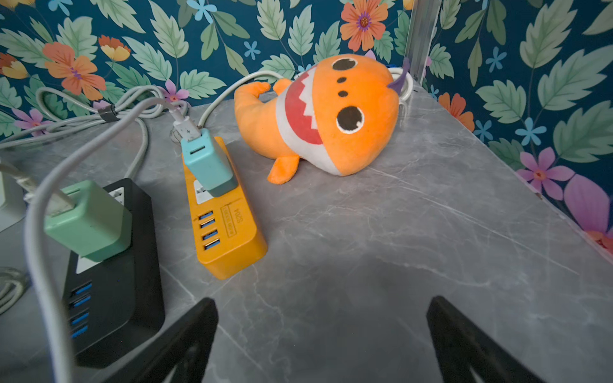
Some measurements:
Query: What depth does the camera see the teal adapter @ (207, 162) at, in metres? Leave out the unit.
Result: 0.168
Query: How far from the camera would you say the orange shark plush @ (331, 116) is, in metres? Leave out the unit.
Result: 0.183
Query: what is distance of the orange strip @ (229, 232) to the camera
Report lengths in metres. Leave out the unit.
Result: 0.173
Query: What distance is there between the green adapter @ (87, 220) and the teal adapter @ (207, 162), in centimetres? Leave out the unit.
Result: 8.3
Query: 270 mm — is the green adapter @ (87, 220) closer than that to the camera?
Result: Yes.
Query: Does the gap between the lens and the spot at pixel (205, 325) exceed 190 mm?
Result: No.
